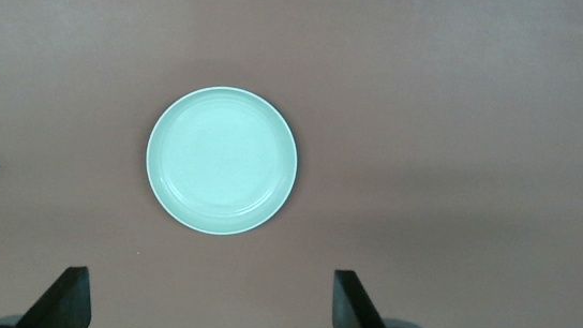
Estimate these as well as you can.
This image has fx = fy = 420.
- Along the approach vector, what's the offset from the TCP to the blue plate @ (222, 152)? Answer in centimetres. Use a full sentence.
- The approach-axis offset between the TCP and the blue plate is 40.4 cm.
